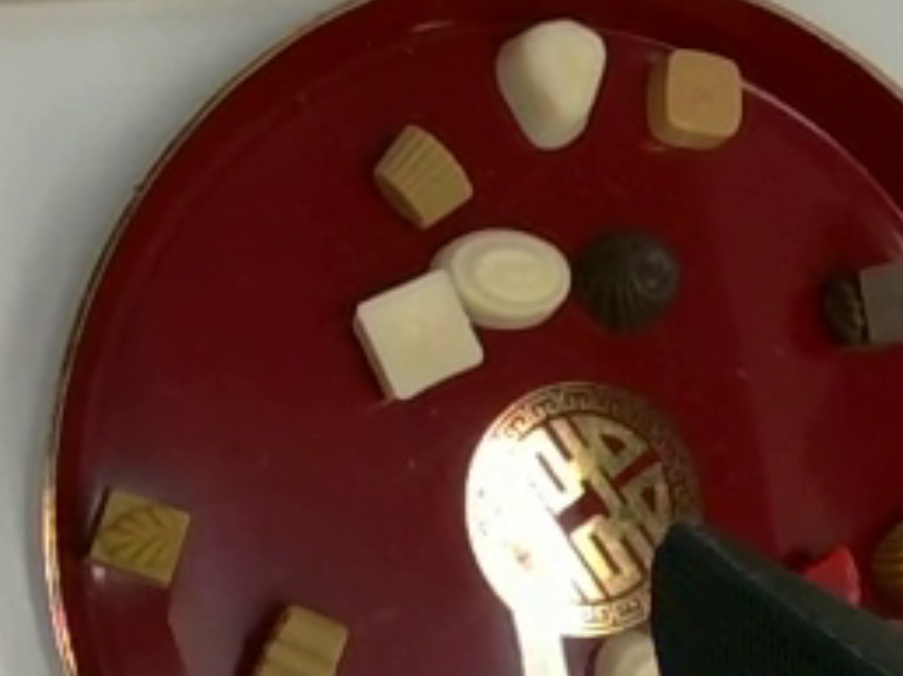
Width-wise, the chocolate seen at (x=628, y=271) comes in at 0.028 m.
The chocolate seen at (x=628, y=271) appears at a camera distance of 0.380 m.
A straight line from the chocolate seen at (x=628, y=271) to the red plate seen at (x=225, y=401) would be 0.118 m long.
